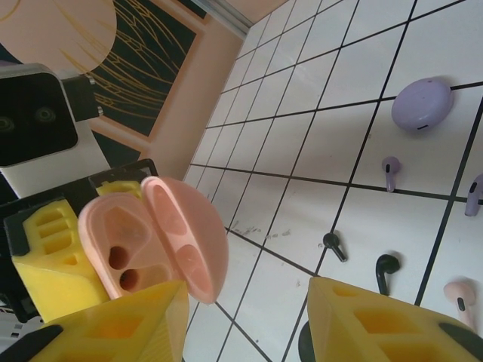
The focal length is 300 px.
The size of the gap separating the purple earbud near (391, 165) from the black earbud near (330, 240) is 2.5 inches.
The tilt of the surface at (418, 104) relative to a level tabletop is 6 deg.
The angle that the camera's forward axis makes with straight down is 62 deg.
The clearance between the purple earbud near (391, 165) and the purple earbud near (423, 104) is 1.0 inches.
